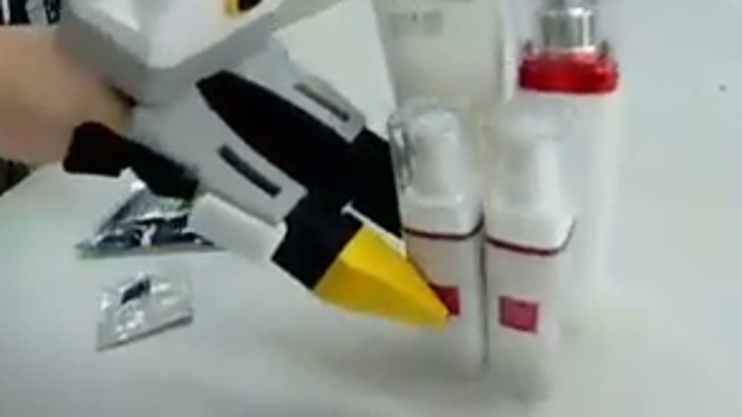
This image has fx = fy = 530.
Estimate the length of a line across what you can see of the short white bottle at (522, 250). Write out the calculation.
Actual span ≈ 2.7 cm
Edges: (485, 250), (566, 250)
Apparent span = 566 − 485 = 81 px
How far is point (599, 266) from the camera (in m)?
0.211
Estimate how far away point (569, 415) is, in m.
0.197
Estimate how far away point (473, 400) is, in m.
0.215
